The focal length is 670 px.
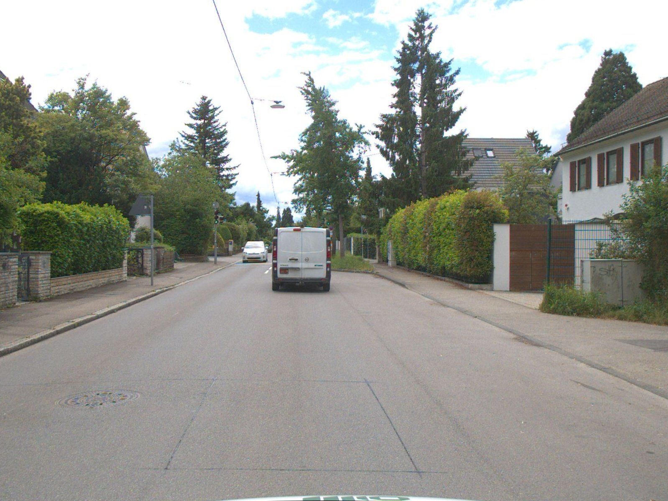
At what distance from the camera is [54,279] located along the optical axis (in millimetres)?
17174

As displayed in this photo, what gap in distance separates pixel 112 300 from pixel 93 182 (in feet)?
54.9

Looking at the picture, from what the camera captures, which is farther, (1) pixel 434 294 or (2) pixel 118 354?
(1) pixel 434 294

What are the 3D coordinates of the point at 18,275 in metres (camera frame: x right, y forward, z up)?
(-7.08, 15.01, -0.53)

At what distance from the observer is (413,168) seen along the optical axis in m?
41.3

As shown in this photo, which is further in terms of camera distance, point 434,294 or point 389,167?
point 389,167

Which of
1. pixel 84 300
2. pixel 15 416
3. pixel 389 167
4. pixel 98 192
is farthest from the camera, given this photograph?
pixel 389 167

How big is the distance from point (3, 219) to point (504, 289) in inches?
592

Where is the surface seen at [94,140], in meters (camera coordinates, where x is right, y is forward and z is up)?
(-11.46, 32.05, 5.04)

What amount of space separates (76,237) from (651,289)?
46.9 ft

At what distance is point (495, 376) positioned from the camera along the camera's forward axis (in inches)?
321

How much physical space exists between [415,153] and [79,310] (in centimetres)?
3308

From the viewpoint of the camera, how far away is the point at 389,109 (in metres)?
45.8

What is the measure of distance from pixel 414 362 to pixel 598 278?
300 inches

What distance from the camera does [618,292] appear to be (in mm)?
14951

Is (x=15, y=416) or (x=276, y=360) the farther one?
(x=276, y=360)

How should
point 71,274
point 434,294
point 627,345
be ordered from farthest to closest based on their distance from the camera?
point 434,294
point 71,274
point 627,345

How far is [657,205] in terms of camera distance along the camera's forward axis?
47.6ft

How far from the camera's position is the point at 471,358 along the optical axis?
30.8 feet

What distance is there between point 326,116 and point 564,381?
3174cm

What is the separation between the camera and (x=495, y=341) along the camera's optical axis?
11.1 metres

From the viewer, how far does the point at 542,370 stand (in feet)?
28.2

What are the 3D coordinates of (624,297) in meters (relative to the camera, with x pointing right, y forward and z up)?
(6.38, 14.95, -0.98)
